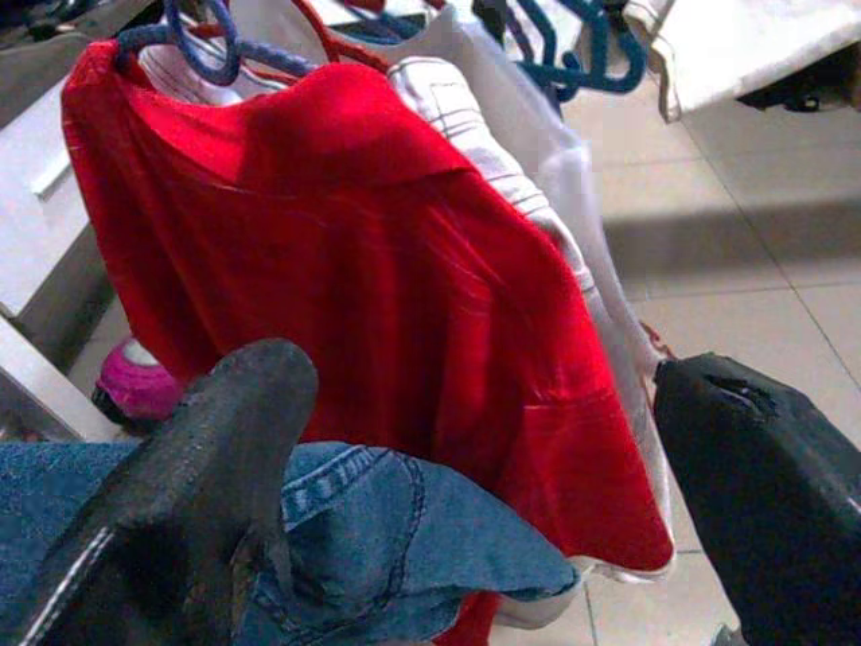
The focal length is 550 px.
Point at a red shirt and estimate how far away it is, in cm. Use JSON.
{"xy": [404, 268], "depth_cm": 26.0}
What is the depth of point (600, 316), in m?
0.282
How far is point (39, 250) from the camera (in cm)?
92.2
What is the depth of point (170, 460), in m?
0.063
